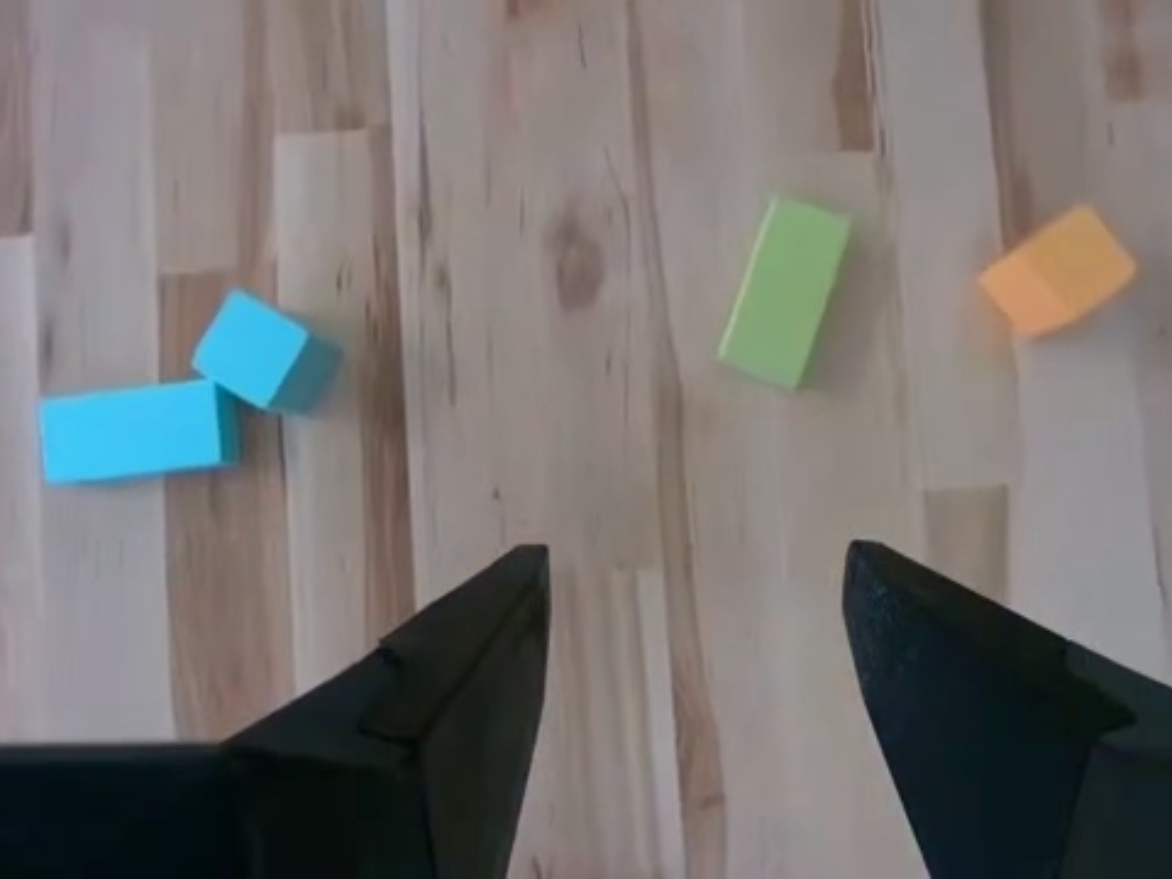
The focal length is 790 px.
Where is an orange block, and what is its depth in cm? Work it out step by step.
Location: (1065, 269)
Edge pixels: (1030, 237), (1087, 313)
Size in pixels = sqrt((1087 - 1030)^2 + (313 - 237)^2) = 95 px
True size ≈ 3.1 cm
Distance from the camera = focal length * true size / size in pixels = 790 * 3.1 / 95 = 25.8 cm
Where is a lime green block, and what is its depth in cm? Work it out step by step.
Location: (794, 260)
Edge pixels: (756, 378), (812, 209)
Size in pixels = sqrt((812 - 756)^2 + (378 - 209)^2) = 178 px
True size ≈ 6.2 cm
Distance from the camera = focal length * true size / size in pixels = 790 * 6.2 / 178 = 27.5 cm
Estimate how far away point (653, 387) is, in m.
0.283
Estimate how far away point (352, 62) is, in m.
0.289
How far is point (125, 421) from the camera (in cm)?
26.7
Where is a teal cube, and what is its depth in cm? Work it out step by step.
Location: (264, 355)
Edge pixels: (210, 327), (325, 391)
Size in pixels = sqrt((325 - 210)^2 + (391 - 327)^2) = 132 px
True size ≈ 4.2 cm
Distance from the camera = focal length * true size / size in pixels = 790 * 4.2 / 132 = 25.1 cm
